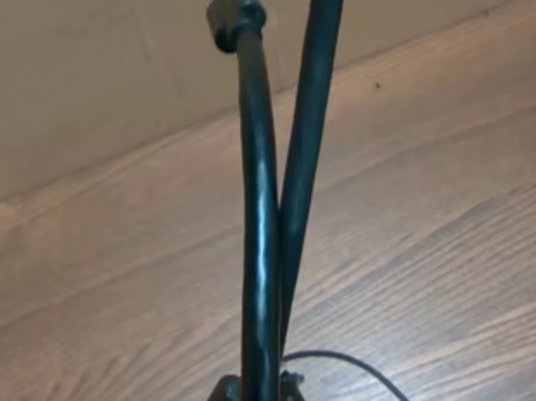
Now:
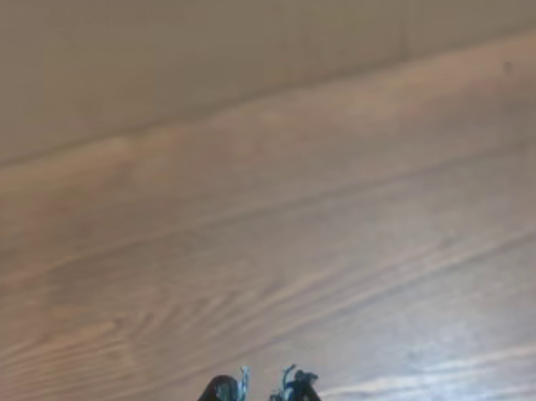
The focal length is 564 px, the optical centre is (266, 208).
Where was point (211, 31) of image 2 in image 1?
[83, 87]
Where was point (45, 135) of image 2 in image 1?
out of view
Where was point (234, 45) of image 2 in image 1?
[109, 98]
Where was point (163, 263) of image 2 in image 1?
[65, 329]
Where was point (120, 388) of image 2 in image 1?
out of view
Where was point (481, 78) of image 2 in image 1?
[355, 101]
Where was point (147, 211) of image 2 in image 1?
[42, 277]
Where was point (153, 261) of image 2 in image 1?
[54, 329]
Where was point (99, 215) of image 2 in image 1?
out of view
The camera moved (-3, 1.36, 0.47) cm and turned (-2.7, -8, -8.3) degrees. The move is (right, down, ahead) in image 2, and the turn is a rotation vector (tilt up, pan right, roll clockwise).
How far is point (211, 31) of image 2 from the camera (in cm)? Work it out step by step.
Match in image 1: (83, 87)
Lens distortion: small
With the camera's turn undone = (83, 87) rotated by (2.7, 8, 8.3) degrees = (185, 44)
Parallax in x = 185 − 211 = -26 px
Pixels from centre = 185 − 266 = -81 px
Depth = (focal length × move right − pixels from centre × move ahead) / parallax = (564 × (-3) − (-81) × 0.47) / (-26) = (-1692 − (-38.07)) / (-26) = -1653.93 / (-26) = 63.6 cm
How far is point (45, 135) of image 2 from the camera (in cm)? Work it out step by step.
Match in image 1: out of view, so can't triangulate
Depth ≈ 71.9 cm
